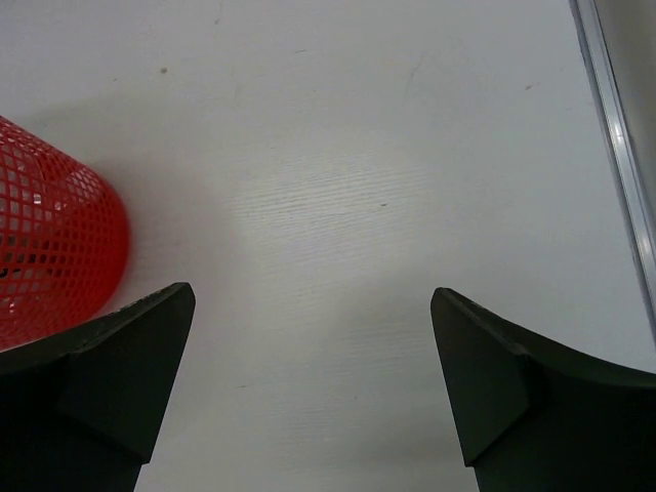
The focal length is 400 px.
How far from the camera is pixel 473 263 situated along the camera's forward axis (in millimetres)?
345

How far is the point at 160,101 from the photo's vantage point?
411 mm

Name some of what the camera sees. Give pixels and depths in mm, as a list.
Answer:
- metal rail (616, 155): 343 mm
- bin (52, 236): 291 mm

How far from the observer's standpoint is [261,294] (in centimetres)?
37.4

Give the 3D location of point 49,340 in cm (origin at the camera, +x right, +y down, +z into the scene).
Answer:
(-6.5, 2.1, 9.2)

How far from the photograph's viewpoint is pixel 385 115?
0.371 meters

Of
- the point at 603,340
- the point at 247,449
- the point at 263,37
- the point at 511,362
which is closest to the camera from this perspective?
the point at 511,362

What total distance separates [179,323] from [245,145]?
0.934ft

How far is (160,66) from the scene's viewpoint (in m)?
0.416

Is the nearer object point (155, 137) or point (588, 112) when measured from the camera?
point (588, 112)

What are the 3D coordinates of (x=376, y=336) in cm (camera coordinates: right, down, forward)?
(4.3, 7.4, 35.3)

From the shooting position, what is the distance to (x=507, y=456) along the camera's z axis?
0.087 m

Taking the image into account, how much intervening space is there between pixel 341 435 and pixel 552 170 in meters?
0.293

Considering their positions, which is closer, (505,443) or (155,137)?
(505,443)

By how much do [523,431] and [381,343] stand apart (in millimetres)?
275

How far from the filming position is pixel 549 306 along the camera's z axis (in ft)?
1.089

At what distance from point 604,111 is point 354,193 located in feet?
0.754

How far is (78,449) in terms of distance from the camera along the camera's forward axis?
0.084 m
